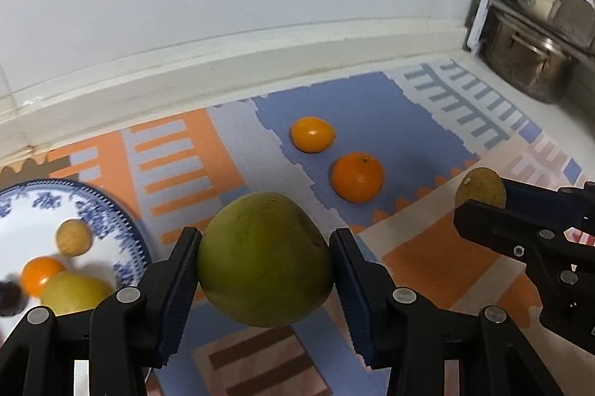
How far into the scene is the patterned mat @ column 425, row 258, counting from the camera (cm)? Looks like 20.7 centimetres.
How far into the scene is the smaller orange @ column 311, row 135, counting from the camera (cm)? Looks like 26.9 centimetres.
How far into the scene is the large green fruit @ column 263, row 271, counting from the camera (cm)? Looks like 8.9 centimetres.
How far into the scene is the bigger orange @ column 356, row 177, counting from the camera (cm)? Looks like 22.9 centimetres.
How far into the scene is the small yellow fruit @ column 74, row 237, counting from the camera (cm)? Looks like 18.3 centimetres.
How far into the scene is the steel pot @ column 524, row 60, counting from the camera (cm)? Looks like 39.3 centimetres.
